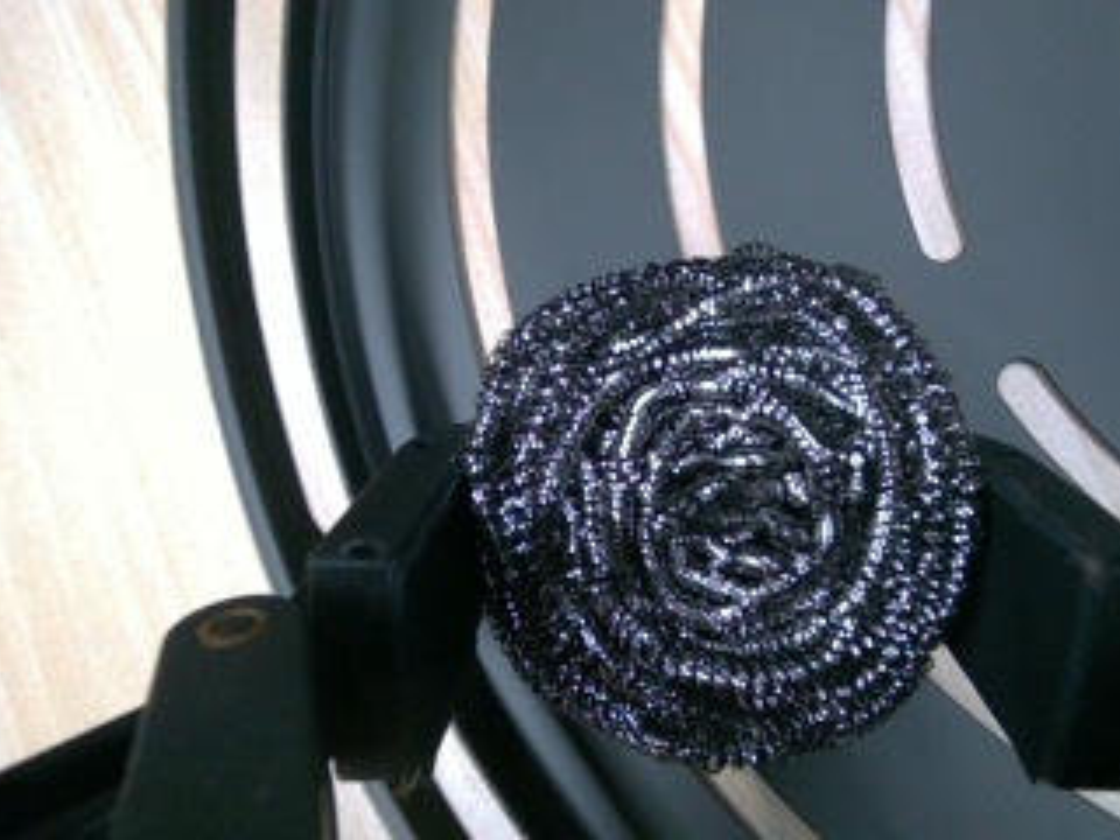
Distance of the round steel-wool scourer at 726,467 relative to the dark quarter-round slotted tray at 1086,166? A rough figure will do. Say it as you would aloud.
one hundred seven millimetres
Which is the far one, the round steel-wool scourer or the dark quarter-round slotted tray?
the dark quarter-round slotted tray
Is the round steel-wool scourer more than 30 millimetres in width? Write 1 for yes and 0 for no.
1
